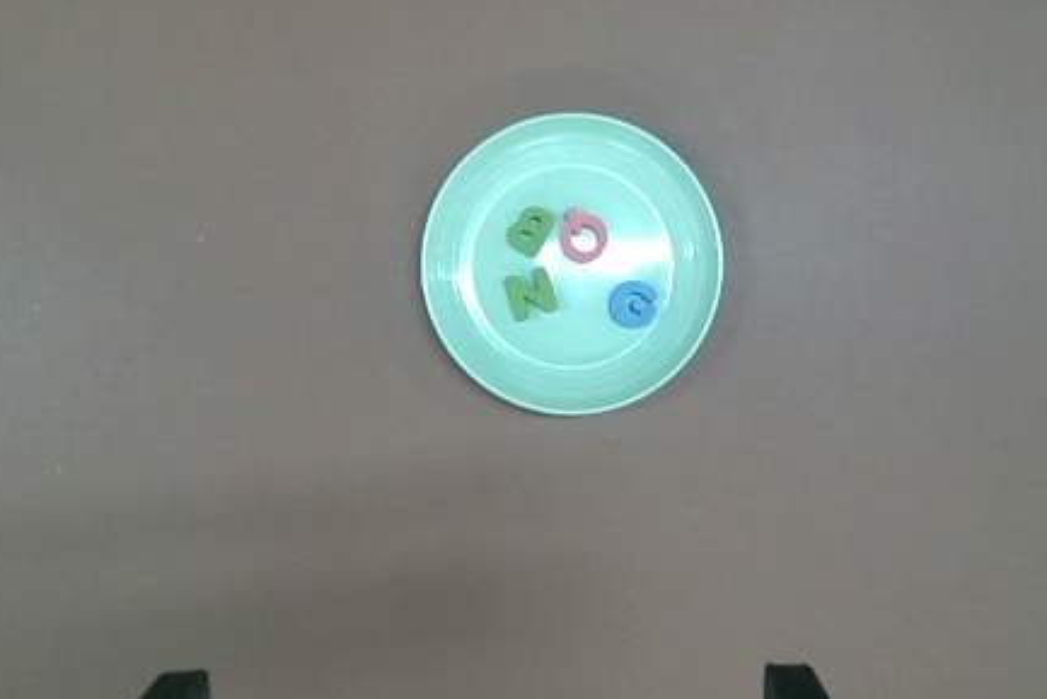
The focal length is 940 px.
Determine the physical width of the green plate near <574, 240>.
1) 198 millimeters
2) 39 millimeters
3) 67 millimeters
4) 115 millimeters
1
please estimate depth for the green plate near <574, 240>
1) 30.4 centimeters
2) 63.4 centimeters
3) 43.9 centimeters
2
